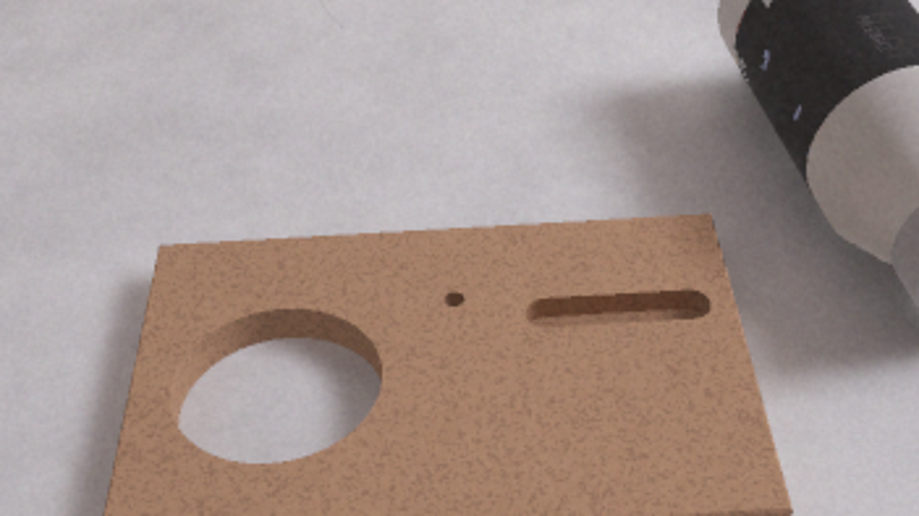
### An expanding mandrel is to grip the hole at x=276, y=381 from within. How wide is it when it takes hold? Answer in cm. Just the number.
4

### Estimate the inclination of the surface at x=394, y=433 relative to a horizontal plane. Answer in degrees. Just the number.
0

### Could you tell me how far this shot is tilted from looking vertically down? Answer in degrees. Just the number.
49

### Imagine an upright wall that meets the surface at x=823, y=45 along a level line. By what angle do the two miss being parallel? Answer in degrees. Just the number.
52

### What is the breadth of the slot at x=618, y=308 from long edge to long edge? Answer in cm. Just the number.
1

